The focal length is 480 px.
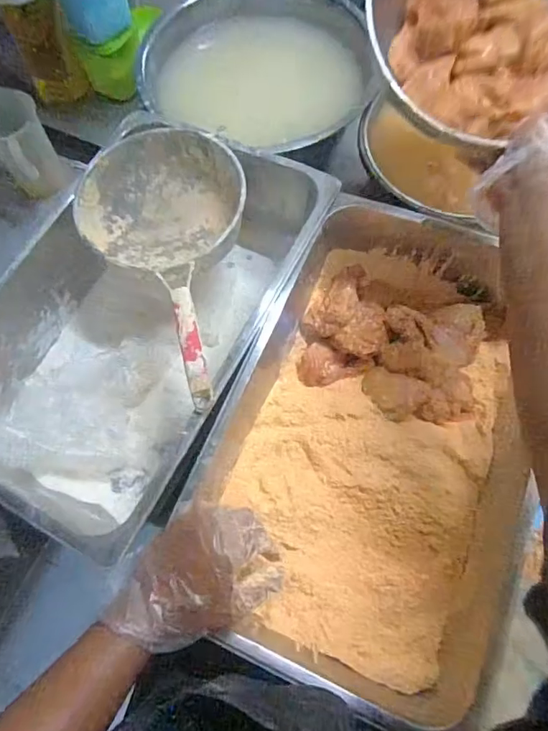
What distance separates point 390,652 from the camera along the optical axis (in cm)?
52.1

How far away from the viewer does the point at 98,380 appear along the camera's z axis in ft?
2.154

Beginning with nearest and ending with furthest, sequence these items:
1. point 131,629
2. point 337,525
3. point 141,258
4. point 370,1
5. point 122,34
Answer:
point 131,629 < point 370,1 < point 337,525 < point 141,258 < point 122,34

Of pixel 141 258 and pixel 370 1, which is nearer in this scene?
pixel 370 1

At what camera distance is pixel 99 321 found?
0.739 meters

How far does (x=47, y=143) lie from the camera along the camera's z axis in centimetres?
74.3

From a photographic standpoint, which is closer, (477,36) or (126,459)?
(477,36)

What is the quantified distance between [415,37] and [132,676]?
69.2 centimetres

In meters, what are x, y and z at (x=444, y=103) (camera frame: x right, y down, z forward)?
(0.187, -0.288, 0.529)

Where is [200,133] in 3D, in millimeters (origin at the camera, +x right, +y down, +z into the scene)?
(-103, -323, 658)

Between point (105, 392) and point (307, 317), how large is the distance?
30.1 cm

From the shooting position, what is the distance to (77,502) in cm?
58.8

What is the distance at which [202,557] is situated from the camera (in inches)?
16.33

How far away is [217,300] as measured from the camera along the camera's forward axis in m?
0.725

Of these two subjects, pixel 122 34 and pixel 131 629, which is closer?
pixel 131 629

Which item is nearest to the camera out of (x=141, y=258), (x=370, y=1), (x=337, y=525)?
(x=370, y=1)

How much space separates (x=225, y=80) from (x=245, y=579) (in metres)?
0.801

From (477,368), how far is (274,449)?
0.985 ft

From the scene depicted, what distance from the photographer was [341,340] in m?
0.646

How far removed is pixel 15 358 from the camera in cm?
65.3

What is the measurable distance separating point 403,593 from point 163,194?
0.630 m

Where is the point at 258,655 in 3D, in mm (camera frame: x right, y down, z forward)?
(-15, 263, 435)

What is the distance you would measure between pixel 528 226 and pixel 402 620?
0.429 meters
